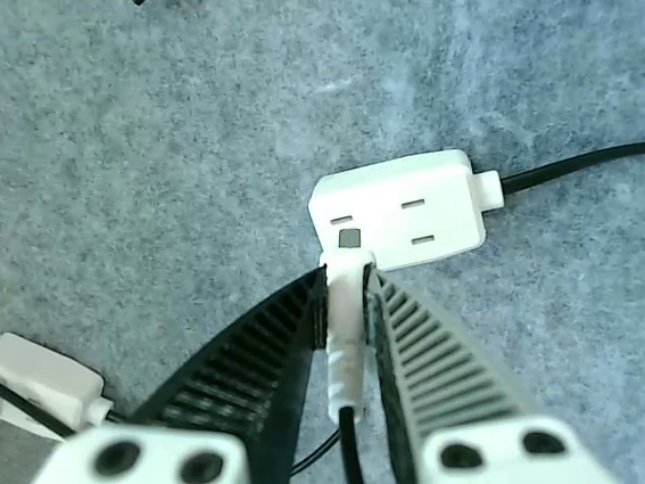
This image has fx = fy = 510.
* **estimated width of the white rectangular outlet block located at (398, 207):** 3cm
* **the white rectangular outlet block located at (398, 207) size along longest axis:** 6cm
* **camera-to-slim white plug located at (344, 346) distance:** 13cm
* **the white rectangular outlet block located at (398, 207) z distance from camera:** 15cm
